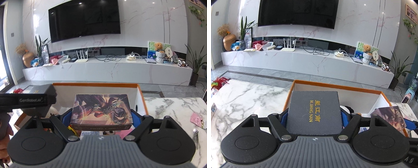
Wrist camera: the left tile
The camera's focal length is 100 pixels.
Q1. Give me the range from the camera to the point at [126, 128]. A rough figure will do. Tell me briefly.
A1. Estimated at 11 cm.

Q2. Give me the range from the camera to the point at [21, 85]. A rough figure will do. Tell me briefly.
A2. Estimated at 168 cm.

Q3. Give me the range from the camera to the photo card box at [101, 111]. A rough figure will do. Tell me briefly.
A3. Estimated at 12 cm.

